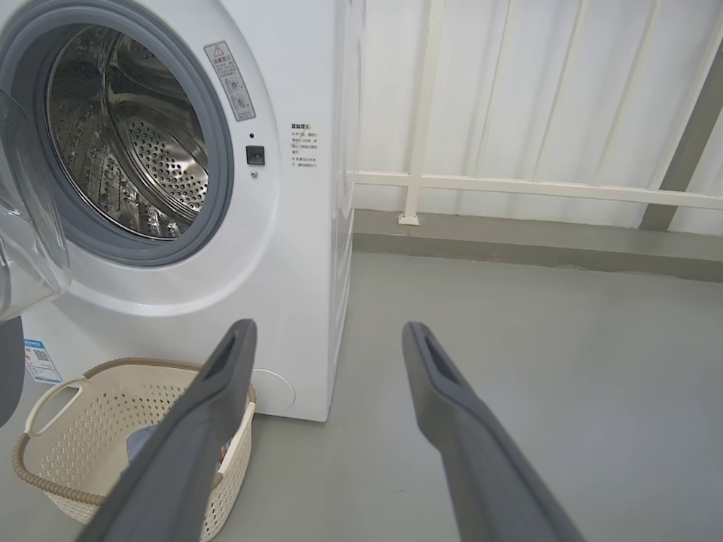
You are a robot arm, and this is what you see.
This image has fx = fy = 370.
closest between the white railing at (551,184) and pixel (312,333): Pixel (312,333)
depth at pixel (646,81): 106.2 cm
less depth (pixel (569,203) vs pixel (715,475)): Pixel (715,475)
depth to pixel (144,385): 56.5 cm
d(the white railing at (551,184), pixel (312,333)): 98.5 cm
